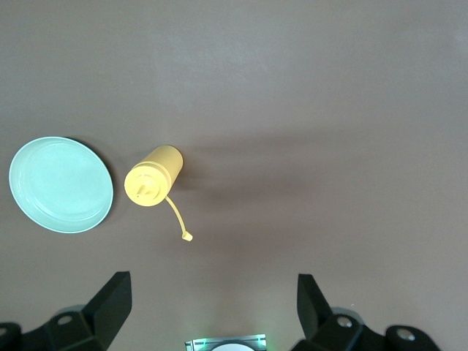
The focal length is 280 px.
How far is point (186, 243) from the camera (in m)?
0.614
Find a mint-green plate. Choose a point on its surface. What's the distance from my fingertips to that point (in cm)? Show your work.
Where the fingertips would meet: pixel (217, 279), depth ≈ 16.4 cm
Mint-green plate: pixel (61, 182), depth ≈ 56.4 cm
Forward = object depth − fingertip depth = 56.4 − 16.4 = 40.0 cm
Right of the fingertips ≈ -34.0 cm
Down from the fingertips ≈ -4.9 cm
Distance = √(forward² + right² + down²) = √(40.0² + (-34.0)² + (-4.9)²) = 52.7 cm
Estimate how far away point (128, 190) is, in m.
0.403
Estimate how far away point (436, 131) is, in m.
0.549
